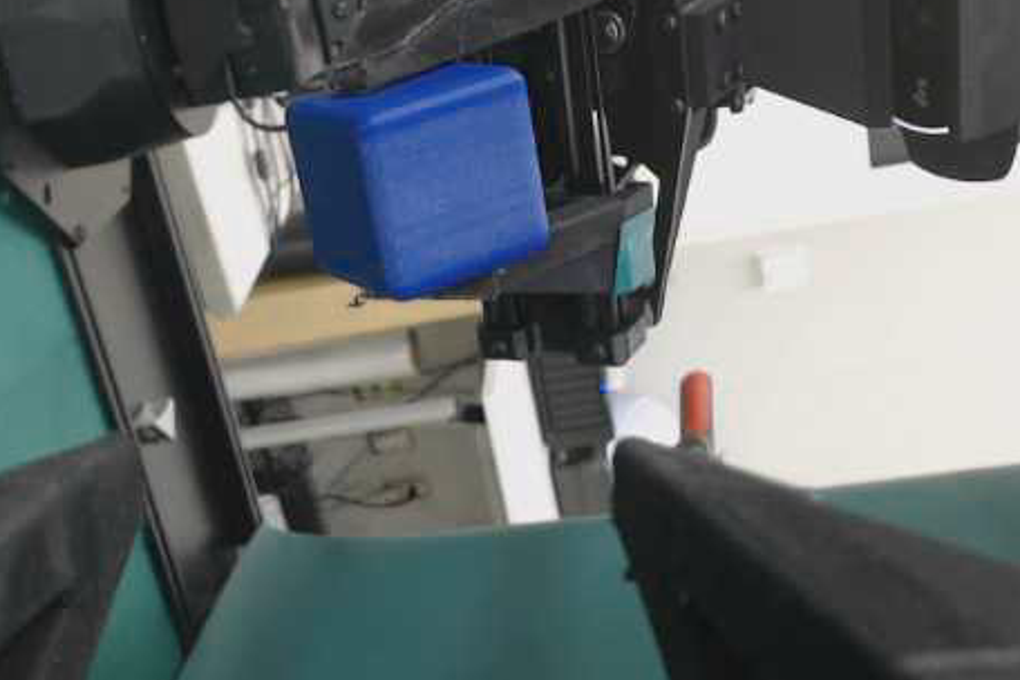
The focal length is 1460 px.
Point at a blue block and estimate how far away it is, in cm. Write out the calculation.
Location: (417, 171)
Endpoints: (308, 208), (535, 159)
Size in pixels = √((535 − 308)² + (208 − 159)²) = 232 px
True size ≈ 4.8 cm
Depth = focal length × true size / size in pixels = 1460 × 4.8 / 232 = 30.2 cm
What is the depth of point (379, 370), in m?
1.887
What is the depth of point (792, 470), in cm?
256.2
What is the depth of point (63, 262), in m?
0.742
